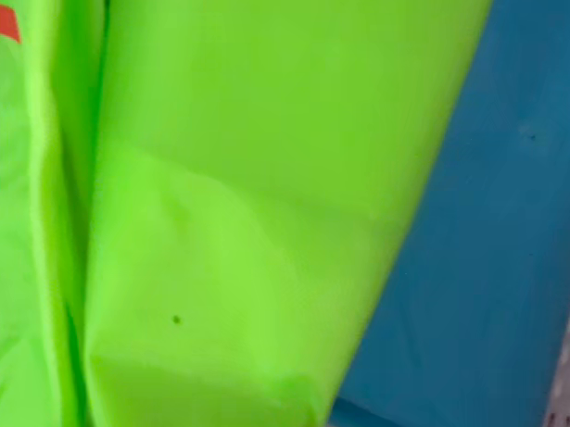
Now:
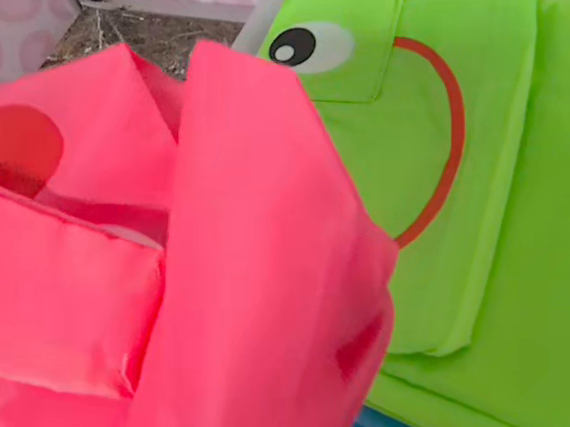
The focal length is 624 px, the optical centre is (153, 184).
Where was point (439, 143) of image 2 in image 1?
hidden
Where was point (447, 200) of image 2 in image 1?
hidden
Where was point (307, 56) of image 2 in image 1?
out of view
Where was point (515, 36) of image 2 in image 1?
out of view
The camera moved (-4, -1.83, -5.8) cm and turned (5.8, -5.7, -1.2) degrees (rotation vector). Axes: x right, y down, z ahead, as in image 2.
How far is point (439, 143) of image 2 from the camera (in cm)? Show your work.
Same point in image 1: hidden, so can't triangulate
Depth ≈ 30.0 cm
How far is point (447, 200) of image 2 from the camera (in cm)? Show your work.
Same point in image 1: hidden, so can't triangulate
Depth ≈ 28.4 cm
